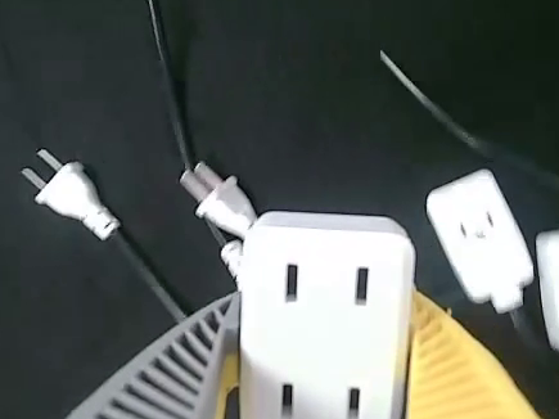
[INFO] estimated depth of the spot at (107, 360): 29.4 cm
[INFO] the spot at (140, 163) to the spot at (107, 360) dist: 9.9 cm
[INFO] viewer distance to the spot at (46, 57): 30.1 cm
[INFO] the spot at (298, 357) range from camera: 11.7 cm
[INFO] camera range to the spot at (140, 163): 29.3 cm
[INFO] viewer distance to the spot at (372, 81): 27.5 cm
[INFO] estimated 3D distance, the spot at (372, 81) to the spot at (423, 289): 10.0 cm
